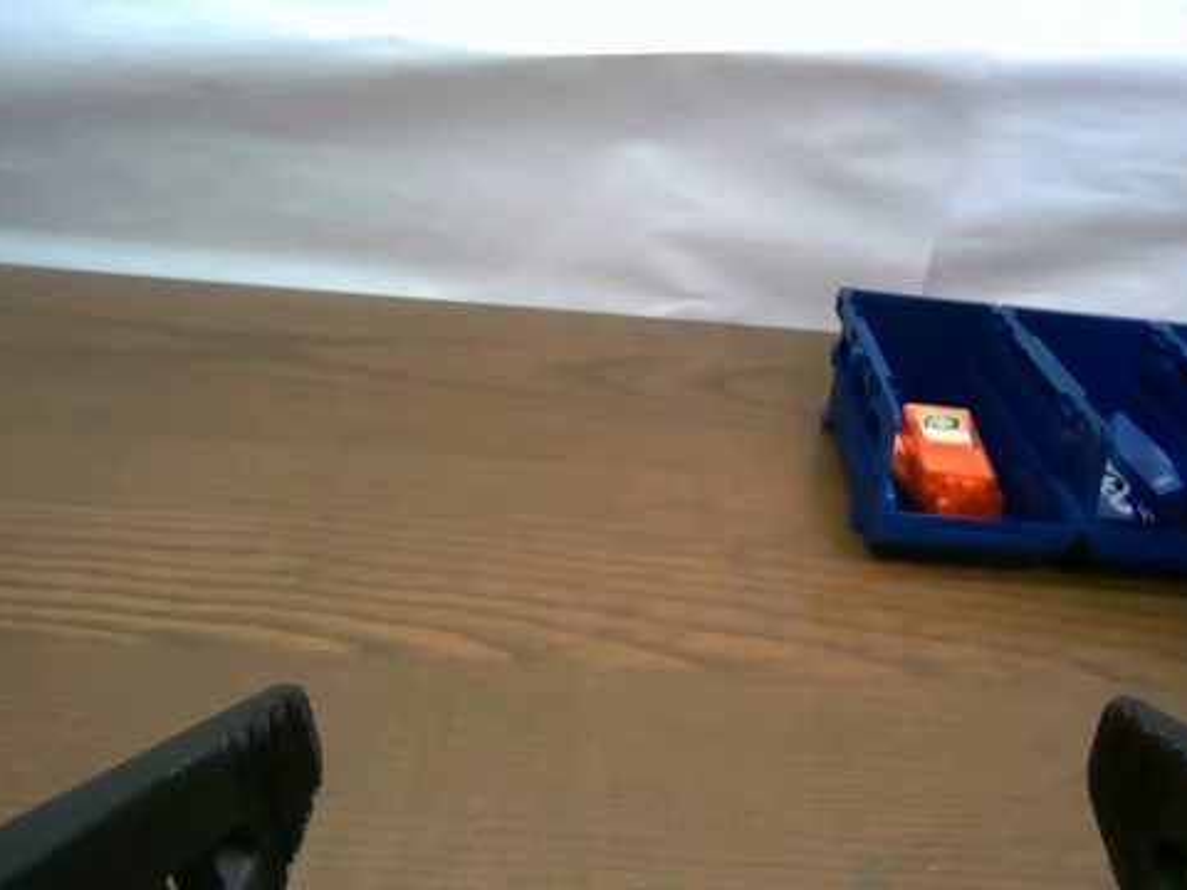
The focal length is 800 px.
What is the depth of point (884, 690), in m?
0.327
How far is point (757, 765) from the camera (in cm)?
29.2
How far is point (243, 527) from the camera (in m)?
0.374
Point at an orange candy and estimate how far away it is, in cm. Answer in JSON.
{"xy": [943, 470], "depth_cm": 38.7}
